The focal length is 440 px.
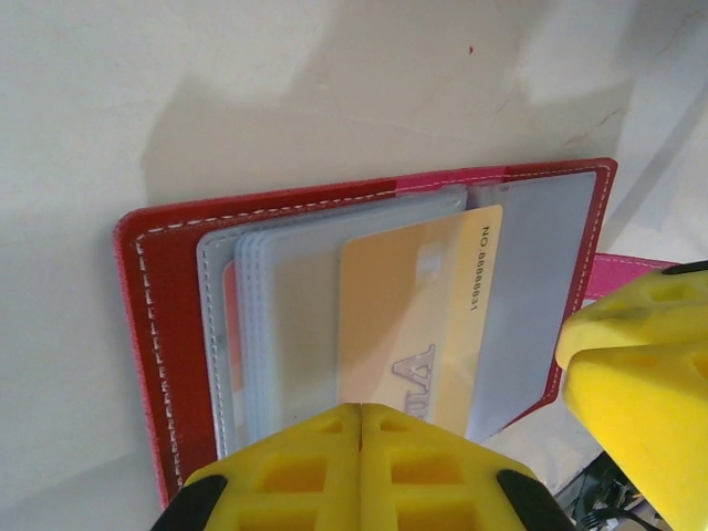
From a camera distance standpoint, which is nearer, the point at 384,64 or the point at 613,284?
the point at 384,64

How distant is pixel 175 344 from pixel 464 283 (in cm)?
7.4

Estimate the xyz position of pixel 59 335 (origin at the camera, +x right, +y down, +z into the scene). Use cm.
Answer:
(-4.8, 1.1, 7.0)

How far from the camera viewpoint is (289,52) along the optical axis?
0.08m

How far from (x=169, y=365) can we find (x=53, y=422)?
21 mm

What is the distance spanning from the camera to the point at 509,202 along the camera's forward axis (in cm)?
12.1

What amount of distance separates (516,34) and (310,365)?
0.322 feet

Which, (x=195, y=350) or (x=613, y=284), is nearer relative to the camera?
(x=195, y=350)

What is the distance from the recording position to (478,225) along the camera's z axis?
4.44 inches

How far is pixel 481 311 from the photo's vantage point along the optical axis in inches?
5.05

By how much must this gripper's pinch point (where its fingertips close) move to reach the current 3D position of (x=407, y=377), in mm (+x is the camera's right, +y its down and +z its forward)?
(12, -5, 20)

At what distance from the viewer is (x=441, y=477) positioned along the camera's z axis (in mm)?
72

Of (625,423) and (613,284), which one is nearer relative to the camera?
(625,423)

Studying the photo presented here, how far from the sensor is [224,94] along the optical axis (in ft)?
0.24

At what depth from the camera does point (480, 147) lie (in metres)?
0.12

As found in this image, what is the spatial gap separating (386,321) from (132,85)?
0.07 metres

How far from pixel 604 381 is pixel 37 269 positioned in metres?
0.11

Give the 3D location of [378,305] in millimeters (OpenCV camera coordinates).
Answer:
(5, 9, 98)

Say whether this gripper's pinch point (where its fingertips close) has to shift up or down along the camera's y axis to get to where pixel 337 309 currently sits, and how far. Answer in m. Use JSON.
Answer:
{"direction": "up", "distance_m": 0.026}

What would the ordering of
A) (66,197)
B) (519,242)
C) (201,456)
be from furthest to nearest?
(519,242), (201,456), (66,197)

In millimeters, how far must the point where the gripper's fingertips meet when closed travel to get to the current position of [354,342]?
18

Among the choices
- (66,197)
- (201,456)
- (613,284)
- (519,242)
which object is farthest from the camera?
(613,284)

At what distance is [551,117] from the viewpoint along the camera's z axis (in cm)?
13.5

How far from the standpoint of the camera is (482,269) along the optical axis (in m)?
0.12

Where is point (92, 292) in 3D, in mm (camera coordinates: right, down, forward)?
(-43, 5, 71)

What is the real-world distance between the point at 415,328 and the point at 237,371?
46 millimetres

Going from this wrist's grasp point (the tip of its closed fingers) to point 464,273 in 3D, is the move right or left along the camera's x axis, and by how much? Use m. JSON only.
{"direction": "right", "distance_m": 0.028}
